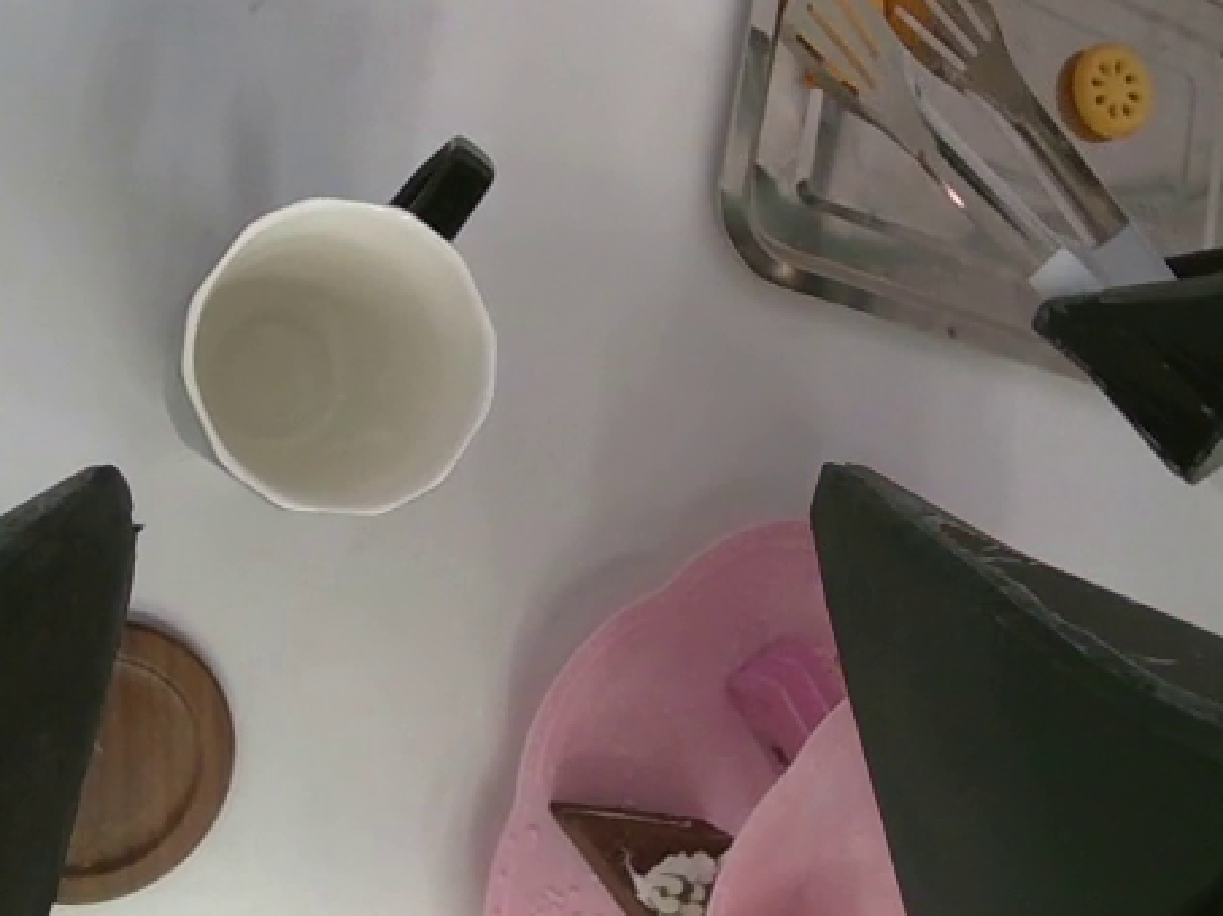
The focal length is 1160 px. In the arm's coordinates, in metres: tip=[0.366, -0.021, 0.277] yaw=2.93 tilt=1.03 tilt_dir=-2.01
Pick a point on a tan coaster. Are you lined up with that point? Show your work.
Tan coaster: pixel (157, 779)
Where the gripper would land, going straight down: (262, 485)
Offset right in the image ~ -0.013 m
Offset up in the image ~ -0.097 m
Image right, in the arm's axes = (cos(yaw), sin(yaw)) = (cos(2.93), sin(2.93)) = (-0.978, 0.210)
Image up, in the arm's axes = (-sin(yaw), cos(yaw)) = (-0.210, -0.978)
Move = offset right * image right + offset up * image up = -0.013 * (-0.978, 0.210) + (-0.097) * (-0.210, -0.978) = (0.033, 0.092) m
New position = tip + move = (0.366, -0.021) + (0.033, 0.092) = (0.399, 0.071) m
Distance to move = sqrt(0.033**2 + 0.092**2) = 0.098 m
Lined up (within 0.02 m)? 0.098 >= 0.02, so no
